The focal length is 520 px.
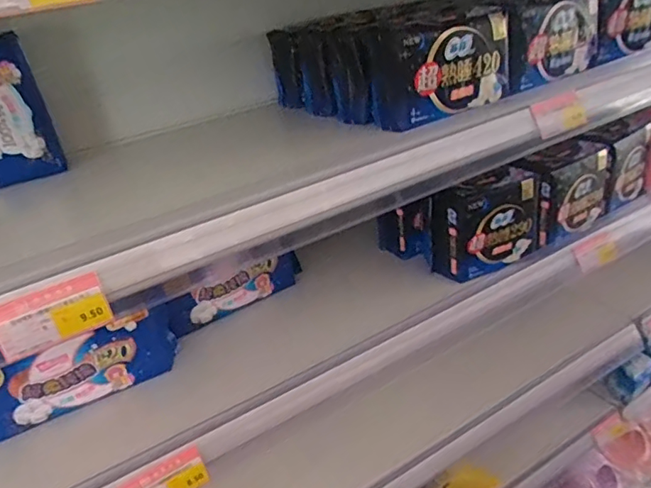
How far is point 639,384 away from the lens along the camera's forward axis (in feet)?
3.15

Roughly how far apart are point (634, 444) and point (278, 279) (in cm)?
88.7

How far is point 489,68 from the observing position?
0.54 meters

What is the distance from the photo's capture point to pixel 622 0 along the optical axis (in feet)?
2.00

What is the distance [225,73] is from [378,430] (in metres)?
0.56

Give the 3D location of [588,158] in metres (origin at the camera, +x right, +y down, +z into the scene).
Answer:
(0.325, -0.105, 0.641)

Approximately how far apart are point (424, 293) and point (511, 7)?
37.3 cm

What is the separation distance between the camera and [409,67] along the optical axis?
49.4 centimetres

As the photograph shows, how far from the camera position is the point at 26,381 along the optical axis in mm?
483

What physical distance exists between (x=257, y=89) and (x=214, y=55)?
0.228ft

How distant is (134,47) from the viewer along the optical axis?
626mm

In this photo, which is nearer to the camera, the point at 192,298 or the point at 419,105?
the point at 419,105

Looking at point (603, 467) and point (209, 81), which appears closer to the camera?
point (209, 81)

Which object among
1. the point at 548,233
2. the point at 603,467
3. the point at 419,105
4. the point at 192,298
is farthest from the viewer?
the point at 603,467

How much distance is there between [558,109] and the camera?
556 millimetres

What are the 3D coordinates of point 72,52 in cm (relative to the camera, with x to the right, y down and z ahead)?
(-28.7, -21.7, 58.7)

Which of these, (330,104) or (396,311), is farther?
(396,311)

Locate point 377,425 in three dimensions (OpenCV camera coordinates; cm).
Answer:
(7.9, 27.8, 79.1)

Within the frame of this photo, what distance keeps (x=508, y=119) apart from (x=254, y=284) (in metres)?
0.34

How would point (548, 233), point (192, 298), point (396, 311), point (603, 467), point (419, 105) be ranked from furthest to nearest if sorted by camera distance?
point (603, 467), point (396, 311), point (548, 233), point (192, 298), point (419, 105)

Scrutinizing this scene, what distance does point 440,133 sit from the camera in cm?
51.0

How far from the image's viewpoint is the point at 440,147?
0.51 meters

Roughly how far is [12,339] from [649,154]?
0.80 m
